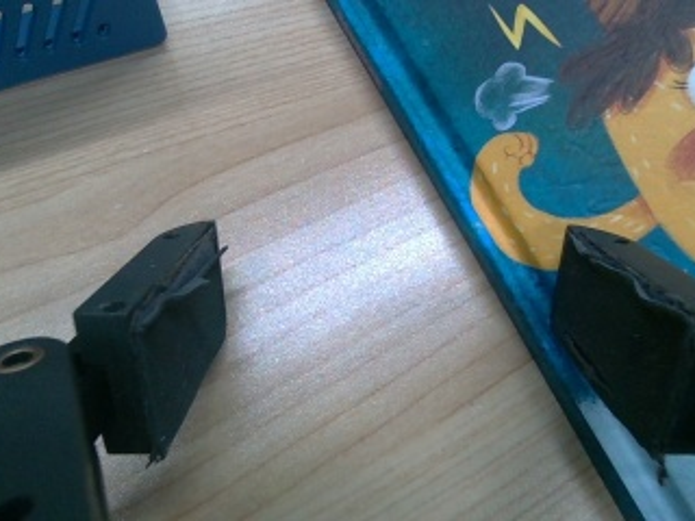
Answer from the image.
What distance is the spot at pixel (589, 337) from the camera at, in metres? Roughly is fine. 0.08 metres
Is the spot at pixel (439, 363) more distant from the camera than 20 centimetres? no
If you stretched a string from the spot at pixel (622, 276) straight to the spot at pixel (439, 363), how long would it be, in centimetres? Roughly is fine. 4 centimetres
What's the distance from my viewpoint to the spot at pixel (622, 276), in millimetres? 73 millimetres
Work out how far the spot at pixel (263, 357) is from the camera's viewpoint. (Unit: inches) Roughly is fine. 4 inches
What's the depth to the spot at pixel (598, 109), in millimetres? 121 millimetres
